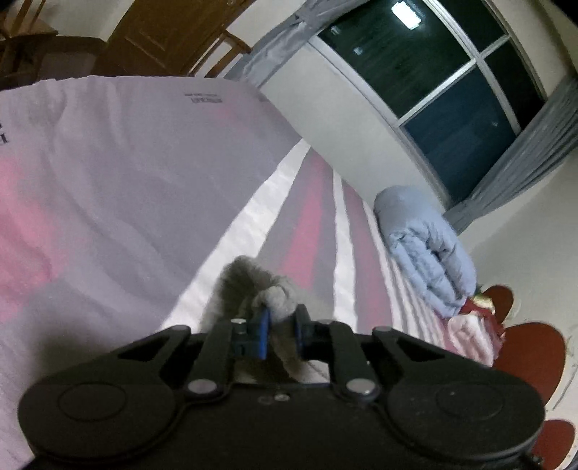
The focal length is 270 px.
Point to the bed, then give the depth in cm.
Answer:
(311, 217), 57.9 cm

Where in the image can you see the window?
(451,108)

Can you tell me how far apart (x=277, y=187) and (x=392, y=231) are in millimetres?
592

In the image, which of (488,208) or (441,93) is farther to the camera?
(488,208)

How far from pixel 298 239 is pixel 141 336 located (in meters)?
0.33

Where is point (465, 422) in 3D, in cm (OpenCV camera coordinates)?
(3.9, 3.8, 3.9)

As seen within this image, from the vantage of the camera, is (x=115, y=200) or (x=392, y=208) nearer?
(x=115, y=200)

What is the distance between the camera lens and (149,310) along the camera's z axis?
0.19 meters

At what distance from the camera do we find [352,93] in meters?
1.46

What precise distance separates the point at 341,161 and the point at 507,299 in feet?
4.85

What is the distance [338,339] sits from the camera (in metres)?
0.09

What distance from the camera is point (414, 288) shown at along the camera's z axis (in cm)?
97.3

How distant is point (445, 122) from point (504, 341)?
1494 mm

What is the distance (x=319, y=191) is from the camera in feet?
2.50

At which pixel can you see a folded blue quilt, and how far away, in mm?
[426,249], 951 mm

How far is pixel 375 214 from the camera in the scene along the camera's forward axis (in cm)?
124.0

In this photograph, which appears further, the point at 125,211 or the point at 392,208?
the point at 392,208

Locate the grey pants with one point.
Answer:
[252,289]

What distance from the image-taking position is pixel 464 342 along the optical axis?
104.3cm

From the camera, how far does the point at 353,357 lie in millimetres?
75

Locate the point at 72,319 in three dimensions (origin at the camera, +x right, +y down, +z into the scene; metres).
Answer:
(-0.141, 0.048, 0.134)
